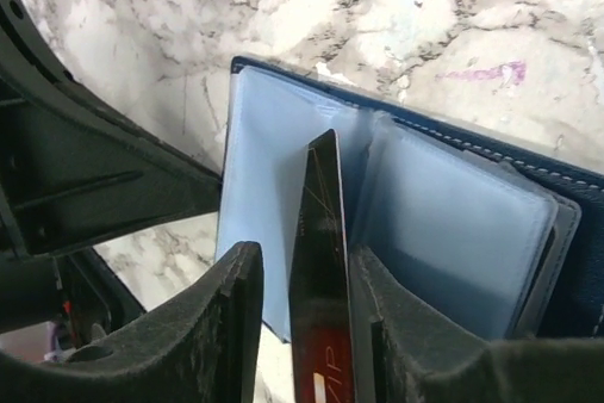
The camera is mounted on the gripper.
- Would the centre of the photo get closer to the wallet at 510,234 if the wallet were nudged slightly leftward?
- yes
- Viewed from the camera, which direction does the black VIP credit card at 317,284 move if it trades places with the wallet: left or right?
- right
